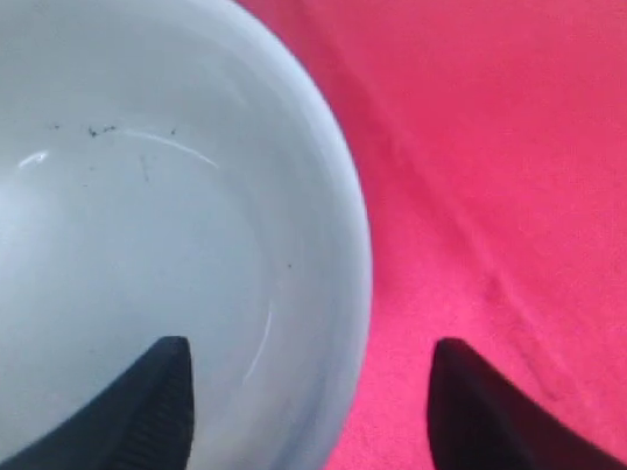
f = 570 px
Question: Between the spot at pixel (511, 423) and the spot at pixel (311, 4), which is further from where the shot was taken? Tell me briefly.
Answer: Farther: the spot at pixel (311, 4)

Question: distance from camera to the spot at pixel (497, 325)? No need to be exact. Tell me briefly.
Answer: Maybe 14 cm.

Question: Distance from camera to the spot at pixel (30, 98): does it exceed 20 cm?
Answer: No.

